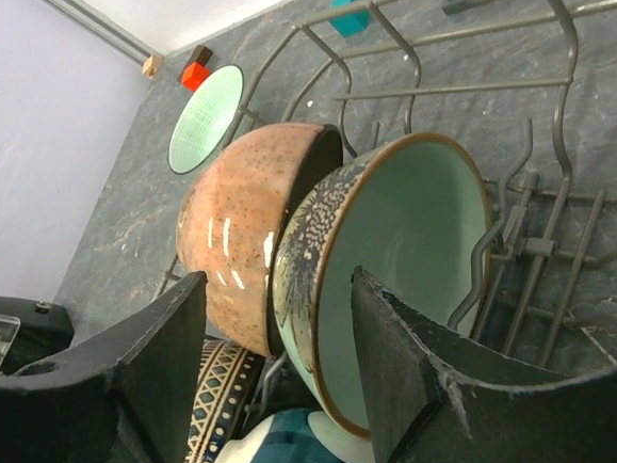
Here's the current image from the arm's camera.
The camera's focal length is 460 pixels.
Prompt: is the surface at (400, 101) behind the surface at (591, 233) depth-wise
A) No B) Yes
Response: B

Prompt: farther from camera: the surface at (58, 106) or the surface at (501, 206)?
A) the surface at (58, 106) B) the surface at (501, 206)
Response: A

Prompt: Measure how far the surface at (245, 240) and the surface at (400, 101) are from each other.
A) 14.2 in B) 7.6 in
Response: B

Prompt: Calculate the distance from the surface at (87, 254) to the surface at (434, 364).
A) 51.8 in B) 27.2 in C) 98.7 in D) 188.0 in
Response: B

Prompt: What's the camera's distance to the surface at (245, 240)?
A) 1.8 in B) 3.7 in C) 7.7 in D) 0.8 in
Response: C

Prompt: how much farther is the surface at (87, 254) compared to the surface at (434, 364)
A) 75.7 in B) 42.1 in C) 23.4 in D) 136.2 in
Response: C

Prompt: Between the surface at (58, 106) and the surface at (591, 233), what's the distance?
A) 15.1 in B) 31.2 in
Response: B

